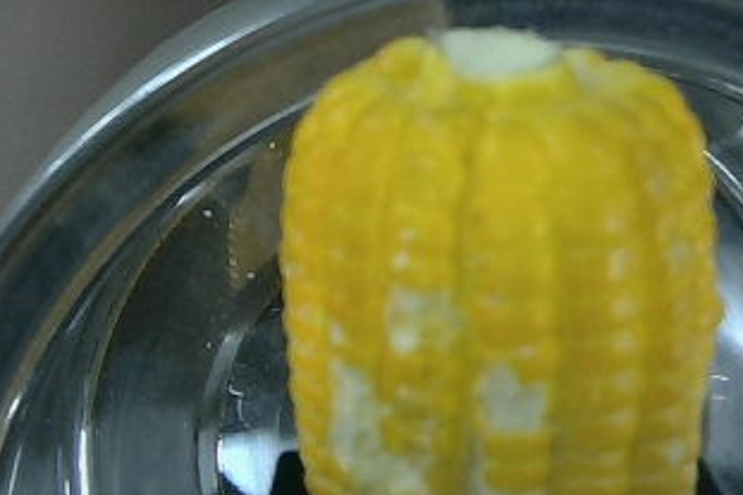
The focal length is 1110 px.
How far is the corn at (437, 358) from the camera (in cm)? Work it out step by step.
True size ~ 5.4 cm
Endpoints: (289, 361), (710, 353)
Apparent size = sqrt((710 - 289)**2 + (361 - 353)**2) = 421 px
Distance = focal length * true size / apparent size = 1110 * 5.4 / 421 = 14.2 cm
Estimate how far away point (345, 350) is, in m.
0.137
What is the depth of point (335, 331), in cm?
13.7
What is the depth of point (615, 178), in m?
0.134
